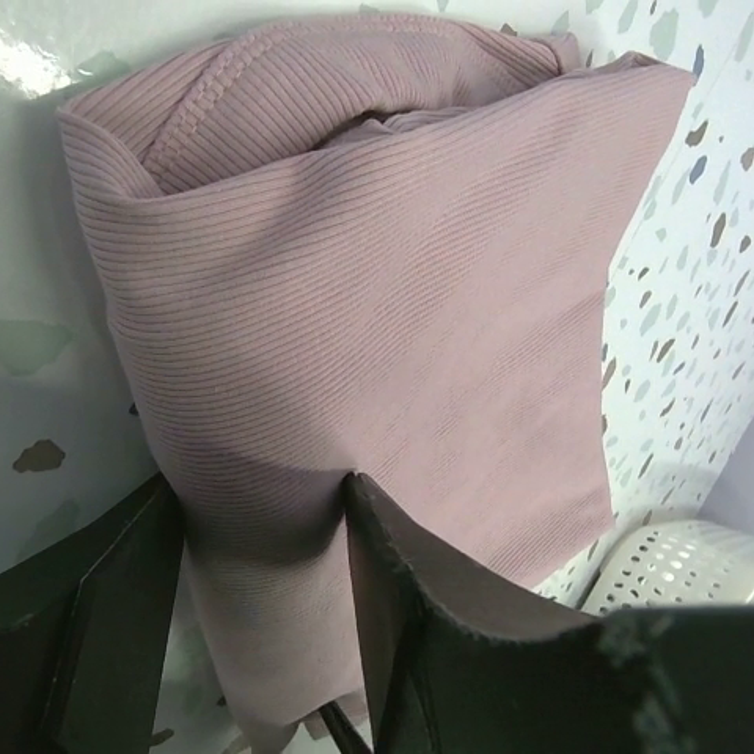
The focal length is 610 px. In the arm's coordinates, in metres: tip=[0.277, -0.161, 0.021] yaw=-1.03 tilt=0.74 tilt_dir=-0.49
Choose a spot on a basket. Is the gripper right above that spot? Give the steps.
Basket: at (679, 561)
Going straight down, the gripper lands at: (262, 483)
Error right in the image: about 0.347 m
Error up in the image: about -0.220 m
Image right, in the arm's axes = (cos(yaw), sin(yaw)) = (cos(-1.03), sin(-1.03)) = (0.515, -0.857)
Image up, in the arm's axes = (-sin(yaw), cos(yaw)) = (0.857, 0.515)
Move = error right * image right + error up * image up = 0.347 * (0.515, -0.857) + (-0.220) * (0.857, 0.515) = (-0.010, -0.411) m
Goal = tip + move = (0.277, -0.161) + (-0.010, -0.411) = (0.267, -0.572) m
Length of the move = sqrt((-0.010)^2 + (-0.411)^2) = 0.411 m
Lined up (within 0.02 m)? 0.411 >= 0.02, so no
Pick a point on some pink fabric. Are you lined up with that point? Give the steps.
Pink fabric: at (368, 297)
Going straight down, the gripper lands at: (262, 483)
Error right in the image: about 0.019 m
Error up in the image: about 0.047 m
Image right, in the arm's axes = (cos(yaw), sin(yaw)) = (cos(-1.03), sin(-1.03)) = (0.515, -0.857)
Image up, in the arm's axes = (-sin(yaw), cos(yaw)) = (0.857, 0.515)
Move = error right * image right + error up * image up = 0.019 * (0.515, -0.857) + 0.047 * (0.857, 0.515) = (0.050, 0.008) m
Goal = tip + move = (0.277, -0.161) + (0.050, 0.008) = (0.327, -0.153) m
Length of the move = sqrt(0.050^2 + 0.008^2) = 0.051 m
Lined up (within 0.02 m)? 0.051 >= 0.02, so no
